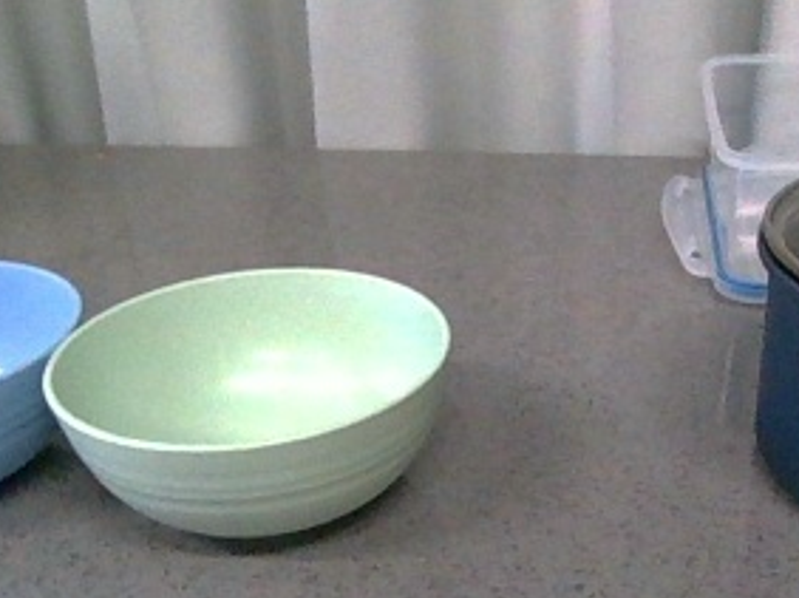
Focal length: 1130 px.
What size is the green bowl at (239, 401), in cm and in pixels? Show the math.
True span ≈ 12.5 cm
Edges: (49, 403), (437, 403)
Apparent span = 437 − 49 = 388 px
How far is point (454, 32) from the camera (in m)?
0.752
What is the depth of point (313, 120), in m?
0.797
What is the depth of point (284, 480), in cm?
34.4
